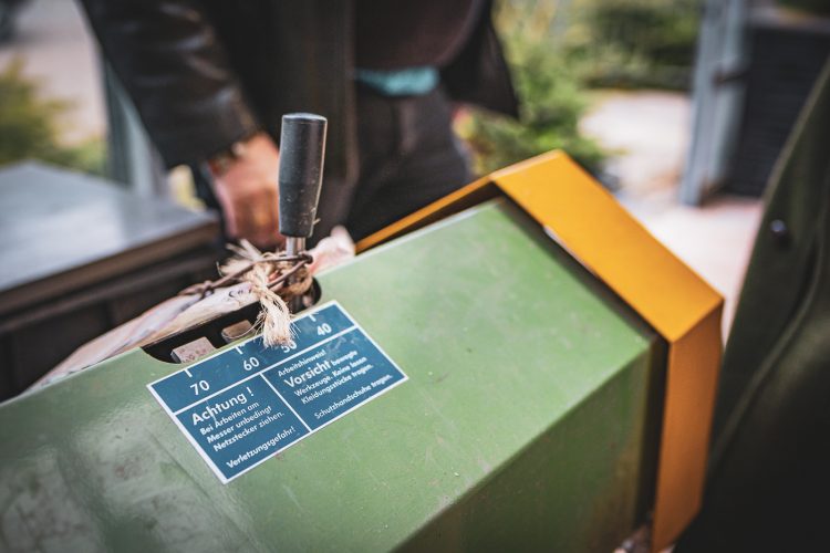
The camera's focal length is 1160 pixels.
(1) Which one is more distant from the lens: the knotted twine located at (265,287) or the yellow metal bracket located at (640,290)?
Solution: the yellow metal bracket
(2) How far away does the black knob located at (300,171) sit from the point where this was shot? In m, please. Round it.
Solution: 0.75 m
(3) Pixel (75,252) is it farther from camera than pixel (192,429)?
Solution: yep
(4) Tell me whether pixel (252,462) is closer to the camera than pixel (674,355).
Solution: yep
(5) Tell me how far into the scene the numbered scale located at (276,390) sits, measured from the camera. In m, please. Round it.
Solution: 0.72 m
